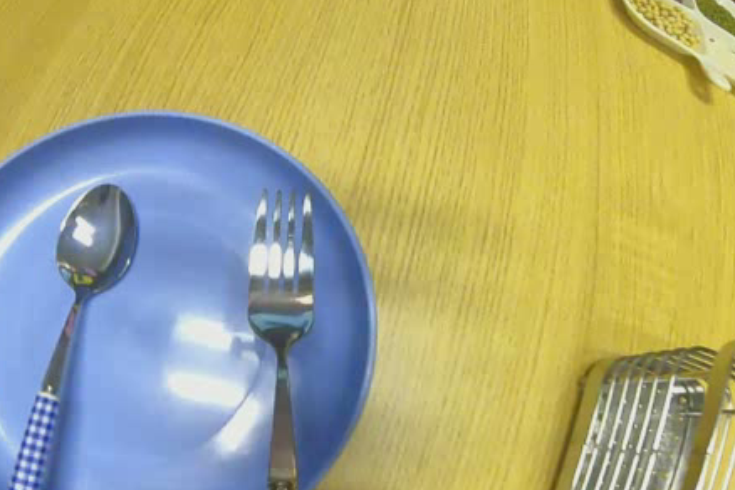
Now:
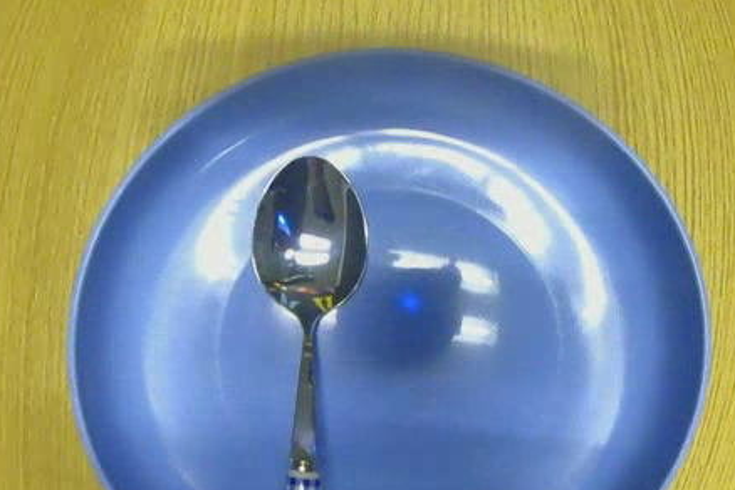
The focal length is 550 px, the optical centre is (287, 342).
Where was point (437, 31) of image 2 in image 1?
[239, 105]
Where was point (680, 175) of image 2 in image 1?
[414, 225]
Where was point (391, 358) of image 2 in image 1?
[131, 335]
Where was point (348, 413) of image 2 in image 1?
[98, 378]
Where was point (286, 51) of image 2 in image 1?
[126, 111]
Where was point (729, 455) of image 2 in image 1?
[442, 468]
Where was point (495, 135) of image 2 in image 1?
[245, 181]
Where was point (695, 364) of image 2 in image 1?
[371, 362]
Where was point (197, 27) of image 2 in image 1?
[75, 86]
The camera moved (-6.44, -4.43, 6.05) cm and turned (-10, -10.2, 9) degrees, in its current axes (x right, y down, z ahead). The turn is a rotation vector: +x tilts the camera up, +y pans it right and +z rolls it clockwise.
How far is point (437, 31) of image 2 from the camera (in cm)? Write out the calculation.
In image 1: (239, 105)
Lens distortion: too large to triangulate
Depth ≈ 17.5 cm
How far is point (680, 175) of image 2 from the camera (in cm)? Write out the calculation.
In image 1: (414, 225)
Lens distortion: too large to triangulate
Depth ≈ 16.6 cm
